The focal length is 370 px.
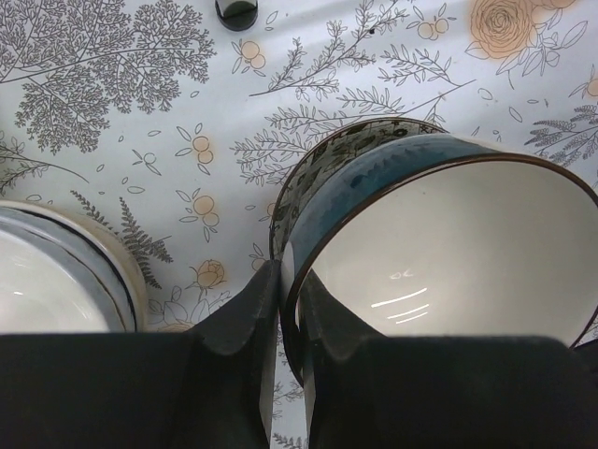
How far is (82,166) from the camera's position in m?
0.214

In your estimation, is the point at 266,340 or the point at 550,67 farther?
the point at 550,67

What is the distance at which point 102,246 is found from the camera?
161 millimetres

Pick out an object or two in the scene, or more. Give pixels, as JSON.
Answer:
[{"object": "floral bowl", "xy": [318, 178]}, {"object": "blue bowl", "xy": [420, 187]}]

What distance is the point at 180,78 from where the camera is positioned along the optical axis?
21.0 centimetres

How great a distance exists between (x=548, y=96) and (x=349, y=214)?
0.210m

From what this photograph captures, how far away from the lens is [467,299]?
17.5 centimetres

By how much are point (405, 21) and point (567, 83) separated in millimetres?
113

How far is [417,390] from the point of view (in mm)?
31

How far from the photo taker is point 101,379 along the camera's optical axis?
0.031 m

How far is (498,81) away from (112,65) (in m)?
0.231

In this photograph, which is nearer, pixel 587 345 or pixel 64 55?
pixel 64 55

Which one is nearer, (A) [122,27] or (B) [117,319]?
(B) [117,319]

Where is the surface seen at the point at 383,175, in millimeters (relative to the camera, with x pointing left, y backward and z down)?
(-27, -107, -15)

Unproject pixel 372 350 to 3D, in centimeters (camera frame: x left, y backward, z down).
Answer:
(-0.8, -3.4, 1.1)

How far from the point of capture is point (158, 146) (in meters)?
0.216

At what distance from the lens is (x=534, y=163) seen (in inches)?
4.60

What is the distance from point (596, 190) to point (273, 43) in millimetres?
234
